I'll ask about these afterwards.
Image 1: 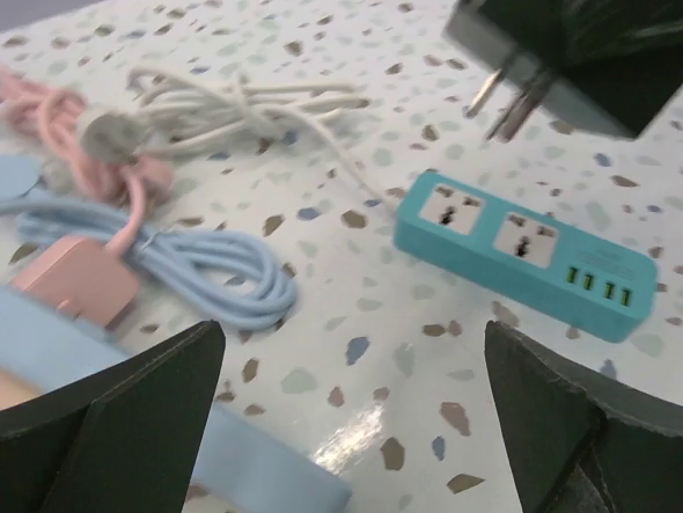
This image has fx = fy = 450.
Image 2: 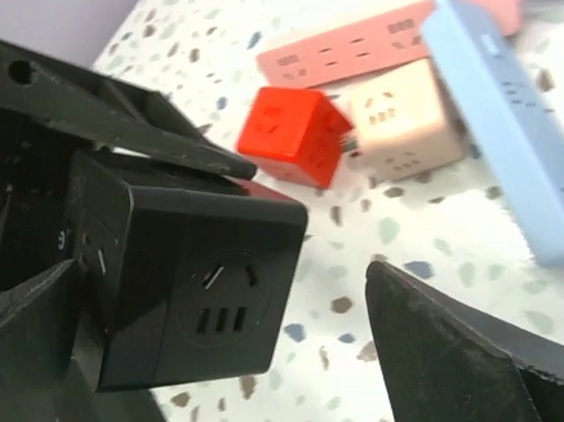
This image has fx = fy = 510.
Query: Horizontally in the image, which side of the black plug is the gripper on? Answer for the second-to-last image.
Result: Left
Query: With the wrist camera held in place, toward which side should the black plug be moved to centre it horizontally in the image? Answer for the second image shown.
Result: Right
